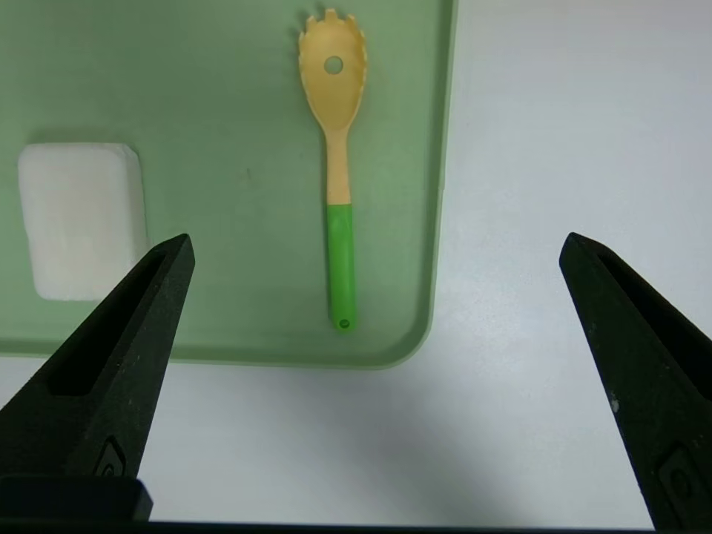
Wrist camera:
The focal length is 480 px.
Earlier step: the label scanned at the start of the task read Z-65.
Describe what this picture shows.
A green tray on a white surface holds a tan slotted utensil with a green handle and a white rounded block, with two dark gripper fingers in the foreground.
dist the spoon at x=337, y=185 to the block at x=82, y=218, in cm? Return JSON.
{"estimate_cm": 13.9}
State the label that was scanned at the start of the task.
Z-65
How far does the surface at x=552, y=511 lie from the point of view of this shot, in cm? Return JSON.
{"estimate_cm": 33.4}
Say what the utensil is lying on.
A green tray
